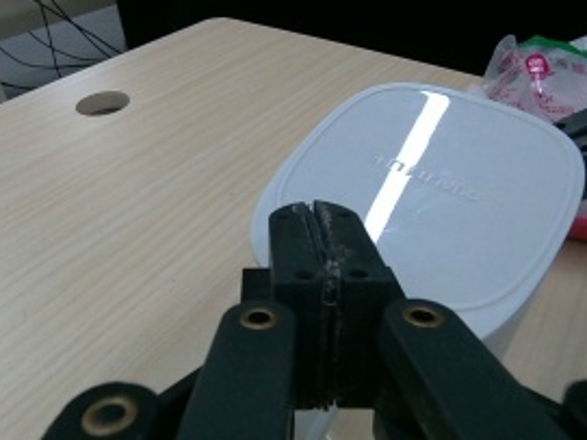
Query: Who is nearer to the camera, the point at x=540, y=102 or the point at x=477, y=365?
Result: point at x=477, y=365
Query: Who is nearer to the camera, the point at x=354, y=276 or the point at x=406, y=278?
Result: point at x=354, y=276
Query: Who is nearer to the camera, the point at x=107, y=167 or the point at x=235, y=115?
Result: point at x=107, y=167
Query: How much distance separates the camera from the point at x=490, y=291? Give it in centimetres. Leave out the unit.
Result: 10.1
Query: Kindly provide the distance between the point at x=406, y=278 and the point at x=490, y=291. Give it in centimetres. Leave out the unit.
Result: 1.8
Query: Could you work out the distance between the point at x=540, y=102 and the point at x=107, y=167? Give it in centimetres. Leave out the unit.
Result: 31.2
